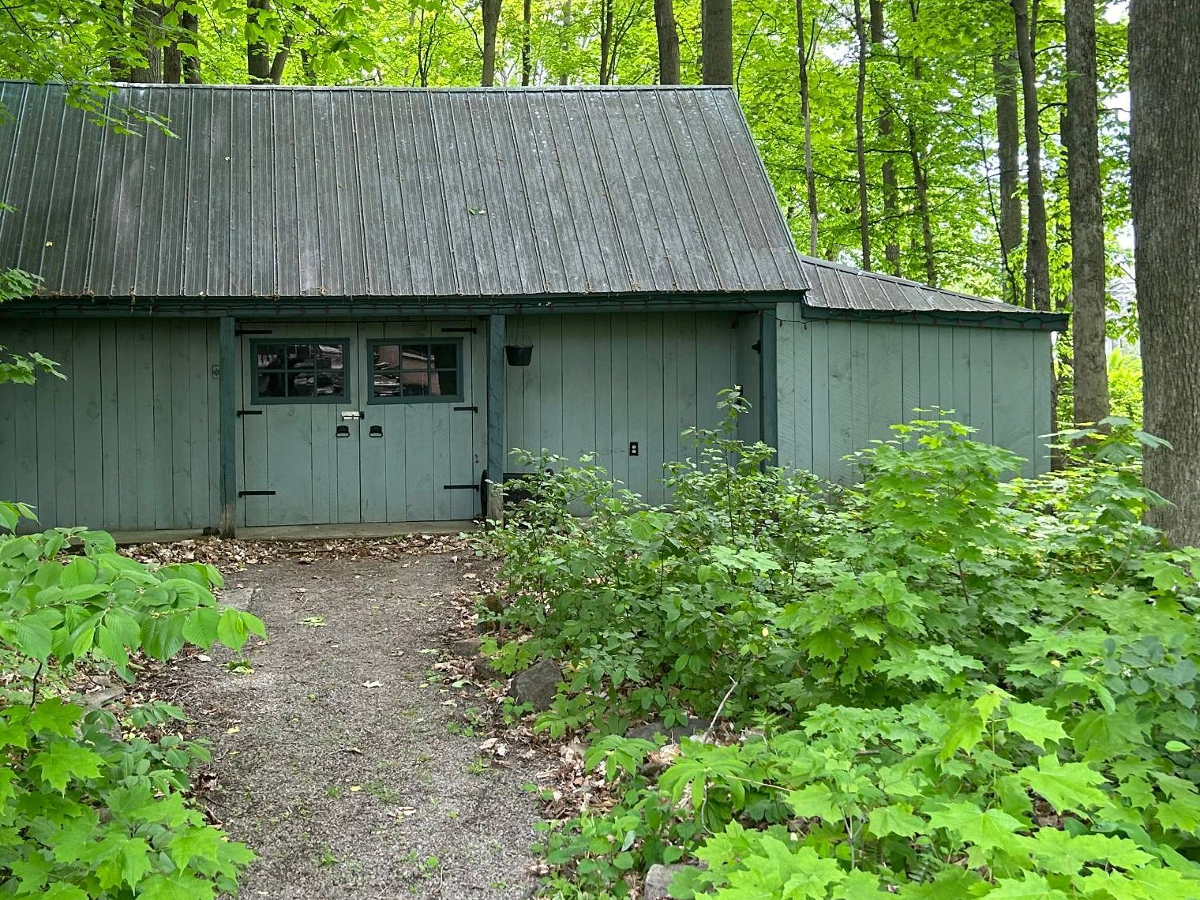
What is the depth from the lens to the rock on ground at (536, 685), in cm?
504.7
